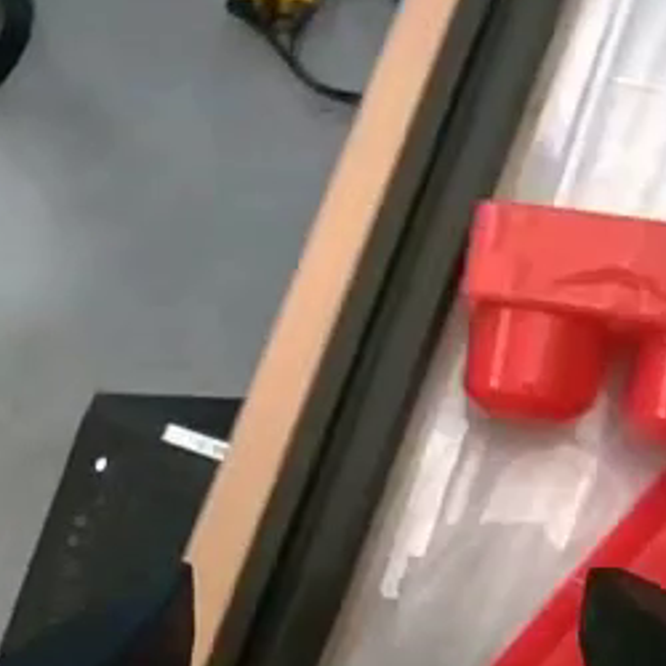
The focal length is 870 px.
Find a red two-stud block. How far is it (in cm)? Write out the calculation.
Location: (648, 307)
Edges: (633, 422), (659, 221)
Apparent span = √((659 - 633)² + (422 - 221)²) = 203 px
Physical span ≈ 3.8 cm
Depth = focal length × physical span / apparent span = 870 × 3.8 / 203 = 16.3 cm
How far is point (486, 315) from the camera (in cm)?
17.2
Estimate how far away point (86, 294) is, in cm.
115.7
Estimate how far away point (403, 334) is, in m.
0.18
